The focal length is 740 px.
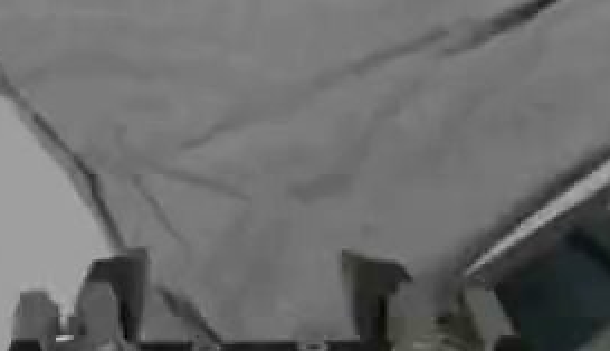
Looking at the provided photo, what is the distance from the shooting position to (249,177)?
330mm

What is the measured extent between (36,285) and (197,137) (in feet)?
0.328

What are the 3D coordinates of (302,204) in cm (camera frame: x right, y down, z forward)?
(-0.2, 1.2, 32.2)

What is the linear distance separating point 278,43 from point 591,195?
16.4 centimetres

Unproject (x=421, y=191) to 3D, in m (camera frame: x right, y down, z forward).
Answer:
(0.048, 0.006, 0.331)

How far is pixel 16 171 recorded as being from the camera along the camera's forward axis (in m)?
0.326

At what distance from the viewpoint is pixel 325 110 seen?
36.0 centimetres

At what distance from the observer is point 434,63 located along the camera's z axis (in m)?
0.384

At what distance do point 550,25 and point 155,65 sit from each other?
21.1cm

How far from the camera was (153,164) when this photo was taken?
331 mm

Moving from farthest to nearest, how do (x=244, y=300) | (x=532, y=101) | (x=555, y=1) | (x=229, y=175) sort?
(x=555, y=1)
(x=532, y=101)
(x=229, y=175)
(x=244, y=300)

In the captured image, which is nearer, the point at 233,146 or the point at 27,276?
the point at 27,276

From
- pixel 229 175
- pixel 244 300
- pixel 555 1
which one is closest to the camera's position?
pixel 244 300

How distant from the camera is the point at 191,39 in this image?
38.8 cm

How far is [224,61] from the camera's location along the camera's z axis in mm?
377

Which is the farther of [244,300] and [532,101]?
[532,101]

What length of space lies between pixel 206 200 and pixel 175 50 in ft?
0.333

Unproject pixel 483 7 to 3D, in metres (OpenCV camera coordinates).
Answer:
(0.097, -0.093, 0.415)

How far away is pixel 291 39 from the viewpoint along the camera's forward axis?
1.285ft

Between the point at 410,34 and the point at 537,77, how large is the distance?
6.7cm

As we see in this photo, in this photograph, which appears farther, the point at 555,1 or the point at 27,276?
the point at 555,1

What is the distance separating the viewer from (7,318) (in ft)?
0.914

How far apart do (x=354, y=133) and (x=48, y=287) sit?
154 millimetres
